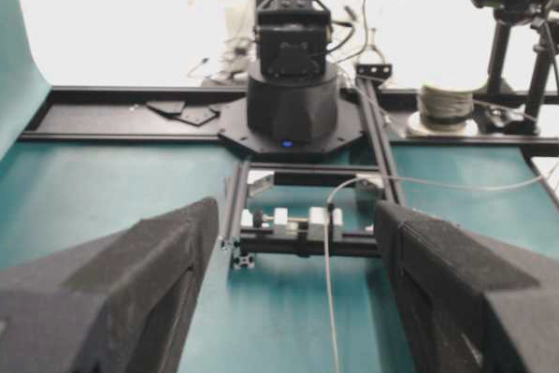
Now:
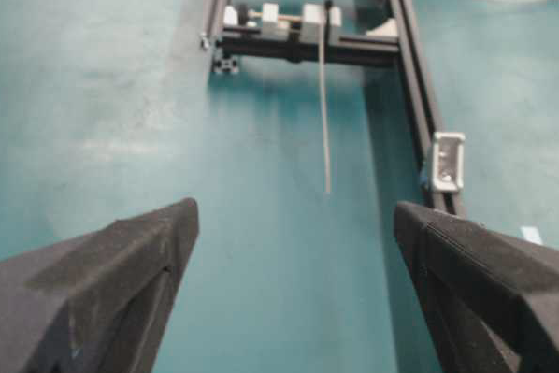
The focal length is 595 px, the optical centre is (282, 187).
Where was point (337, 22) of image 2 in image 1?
[339, 222]
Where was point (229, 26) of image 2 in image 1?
[245, 228]
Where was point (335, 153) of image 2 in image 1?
[343, 341]
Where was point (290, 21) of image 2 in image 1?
[298, 223]
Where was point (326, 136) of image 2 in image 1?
[334, 324]
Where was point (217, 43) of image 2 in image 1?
[235, 243]
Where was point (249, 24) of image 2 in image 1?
[263, 226]
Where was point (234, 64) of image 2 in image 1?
[250, 260]
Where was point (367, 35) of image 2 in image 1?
[367, 230]
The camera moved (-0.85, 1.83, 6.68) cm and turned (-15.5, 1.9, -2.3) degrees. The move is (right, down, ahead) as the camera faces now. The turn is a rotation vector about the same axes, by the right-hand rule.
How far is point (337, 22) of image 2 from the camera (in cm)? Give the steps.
Match in image 1: (339, 222)
Lens distortion: small
Without the rotation = (339, 222) rotated by (15.5, -1.9, 2.3) degrees = (322, 61)
Disparity in y = 61 − 22 = 39 px
Pixels from centre = 61 − 187 = -126 px
Depth = (focal length × move down − pixels from centre × move ahead) / disparity = (595 × 1.83 − (-126) × 6.68) / 39 = (1088.85 − (-841.68)) / 39 = 1930.53 / 39 = 49.5 cm
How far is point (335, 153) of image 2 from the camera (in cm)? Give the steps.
Match in image 1: (343, 341)
Lens distortion: small
Without the rotation = (343, 341) rotated by (15.5, -1.9, 2.3) degrees = (319, 178)
Disparity in y = 178 − 153 = 25 px
Pixels from centre = 178 − 187 = -9 px
Depth = (focal length × move down − pixels from centre × move ahead) / disparity = (595 × 1.83 − (-9) × 6.68) / 25 = (1088.85 − (-60.12)) / 25 = 1148.97 / 25 = 46.0 cm
